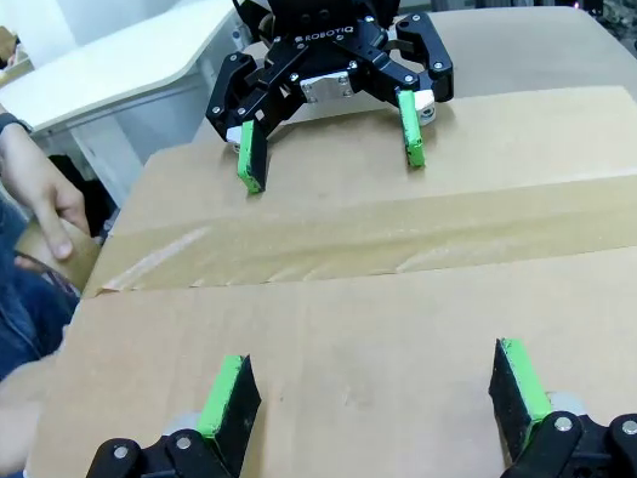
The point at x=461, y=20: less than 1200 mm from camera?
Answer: yes
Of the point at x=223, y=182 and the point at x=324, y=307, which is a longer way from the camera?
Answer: the point at x=223, y=182
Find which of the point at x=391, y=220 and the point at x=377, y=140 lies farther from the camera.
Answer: the point at x=377, y=140
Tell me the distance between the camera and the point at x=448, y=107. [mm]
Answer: about 266 mm
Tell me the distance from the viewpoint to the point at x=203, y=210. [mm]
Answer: about 255 mm
